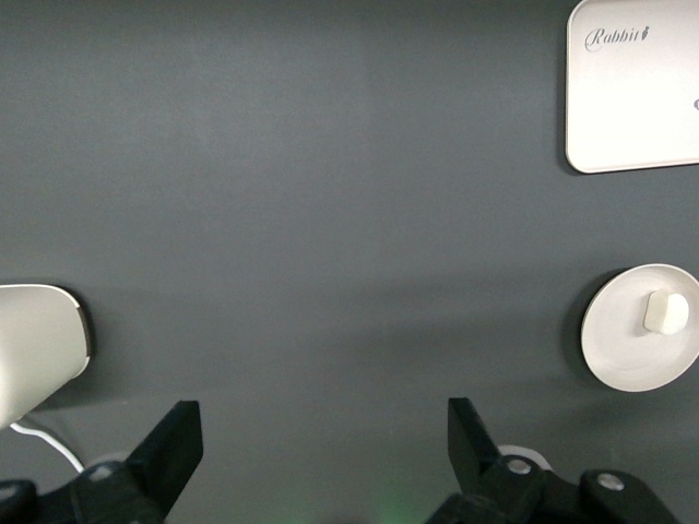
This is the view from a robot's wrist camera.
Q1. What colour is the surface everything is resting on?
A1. Grey

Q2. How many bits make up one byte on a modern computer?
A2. Eight bits

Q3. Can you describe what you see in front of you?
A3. I see a plain grey surface with a white, rounded-corner object at the top right and a small round dish holding a pale piece on the right. A white object with a rounded end and a white cable are at the left edge. The dark fingers of my gripper show along the bottom.

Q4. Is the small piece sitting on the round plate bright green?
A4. No, it's white.

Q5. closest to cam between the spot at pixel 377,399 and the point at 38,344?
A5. the point at 38,344

